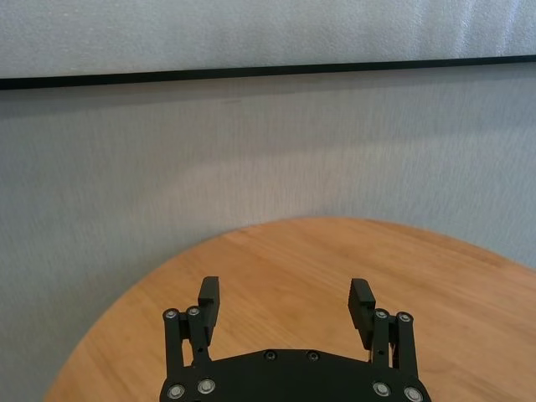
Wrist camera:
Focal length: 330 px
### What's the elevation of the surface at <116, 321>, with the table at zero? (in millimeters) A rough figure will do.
0 millimetres

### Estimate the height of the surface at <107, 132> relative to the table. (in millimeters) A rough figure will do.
177 millimetres

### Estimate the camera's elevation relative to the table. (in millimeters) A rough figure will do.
286 millimetres

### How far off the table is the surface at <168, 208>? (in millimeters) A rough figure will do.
55 millimetres

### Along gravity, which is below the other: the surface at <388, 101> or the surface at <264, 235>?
the surface at <264, 235>

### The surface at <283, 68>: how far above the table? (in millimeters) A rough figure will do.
246 millimetres

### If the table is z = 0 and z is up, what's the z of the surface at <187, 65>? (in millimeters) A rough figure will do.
254 millimetres

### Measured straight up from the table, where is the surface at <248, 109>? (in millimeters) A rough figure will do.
190 millimetres

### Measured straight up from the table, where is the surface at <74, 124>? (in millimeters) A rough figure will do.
192 millimetres

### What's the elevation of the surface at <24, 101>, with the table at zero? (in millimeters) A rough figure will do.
223 millimetres

